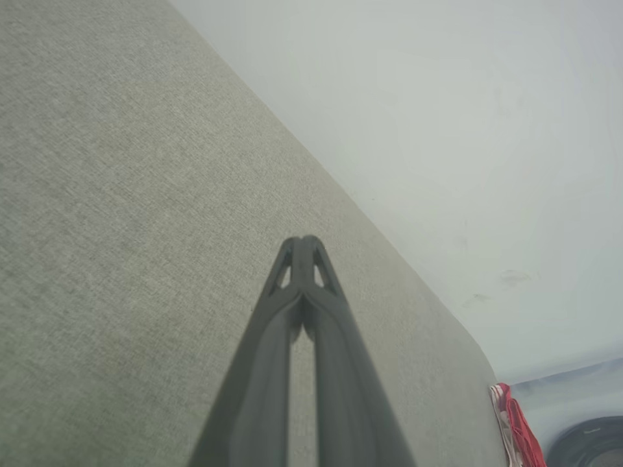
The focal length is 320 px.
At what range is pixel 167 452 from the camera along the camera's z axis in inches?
6.00

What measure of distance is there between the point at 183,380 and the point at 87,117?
0.545 feet

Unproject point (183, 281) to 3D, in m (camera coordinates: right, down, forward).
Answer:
(-0.077, 0.028, 0.191)

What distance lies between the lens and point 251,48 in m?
0.559

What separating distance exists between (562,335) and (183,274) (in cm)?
116.0

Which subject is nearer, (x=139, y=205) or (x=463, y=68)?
(x=139, y=205)

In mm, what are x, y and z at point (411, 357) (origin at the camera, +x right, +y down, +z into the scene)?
(113, 140, 358)

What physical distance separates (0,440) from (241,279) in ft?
0.453

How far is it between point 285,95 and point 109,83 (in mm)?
430

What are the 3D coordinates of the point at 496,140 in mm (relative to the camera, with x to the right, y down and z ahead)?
(367, -185, 611)

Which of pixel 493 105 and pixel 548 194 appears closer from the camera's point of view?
pixel 493 105

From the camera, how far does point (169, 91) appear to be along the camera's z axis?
260 millimetres

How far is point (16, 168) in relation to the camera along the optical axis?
0.488 feet

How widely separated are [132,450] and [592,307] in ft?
3.683

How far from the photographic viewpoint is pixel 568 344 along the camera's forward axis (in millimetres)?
961

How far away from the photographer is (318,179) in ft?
1.326

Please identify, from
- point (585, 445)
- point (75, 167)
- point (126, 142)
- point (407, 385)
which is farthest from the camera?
point (585, 445)

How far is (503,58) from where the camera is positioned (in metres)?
0.522

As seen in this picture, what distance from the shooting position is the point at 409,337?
0.380m

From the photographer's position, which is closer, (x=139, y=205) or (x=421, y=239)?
(x=139, y=205)

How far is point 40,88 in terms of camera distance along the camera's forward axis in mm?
174

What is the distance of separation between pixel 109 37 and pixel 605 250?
101.9cm

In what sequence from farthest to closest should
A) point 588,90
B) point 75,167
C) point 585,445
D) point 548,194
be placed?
point 585,445, point 548,194, point 588,90, point 75,167
